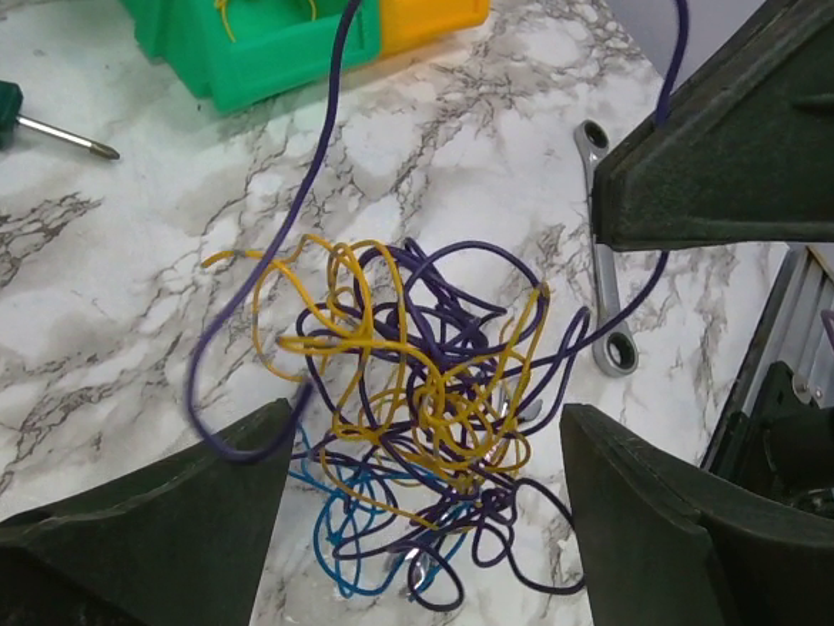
Query: Judged from the camera's view, is the sentence 'the small combination wrench at (x=613, y=350) is not on the gripper's left' true or false?
Result: True
Query: To grab the small combination wrench at (x=613, y=350), should the operator jog the gripper to the right or left, as seen in the camera image?
Result: Right
